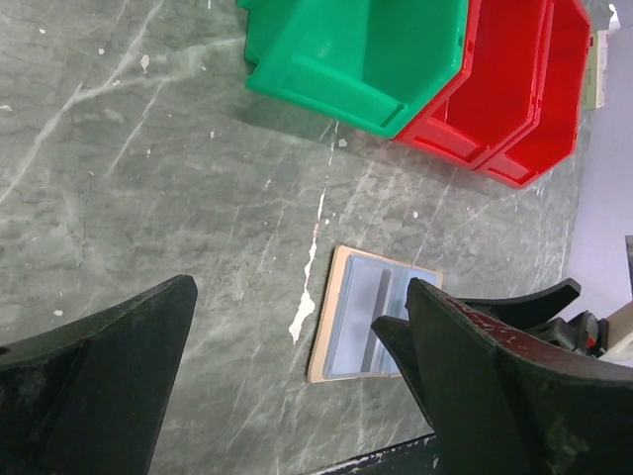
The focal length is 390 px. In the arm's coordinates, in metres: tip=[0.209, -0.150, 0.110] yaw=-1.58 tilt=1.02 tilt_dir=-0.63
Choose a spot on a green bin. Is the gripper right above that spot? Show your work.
Green bin: pixel (363, 63)
Going straight down, the gripper lands at: (198, 259)
Error right in the picture ~ 0.134 m
Error up in the picture ~ 0.137 m
Picture right, in the arm's axes = (cos(yaw), sin(yaw)) = (cos(-1.58), sin(-1.58)) = (-0.009, -1.000)
Picture up, in the arm's axes = (-sin(yaw), cos(yaw)) = (1.000, -0.009)
Move = error right * picture right + error up * picture up = 0.134 * (-0.009, -1.000) + 0.137 * (1.000, -0.009) = (0.136, -0.135) m
New position = tip + move = (0.209, -0.150) + (0.136, -0.135) = (0.345, -0.285) m
Length of the move = sqrt(0.136**2 + (-0.135)**2) = 0.192 m
Lined up (within 0.02 m)? 0.192 >= 0.02, so no
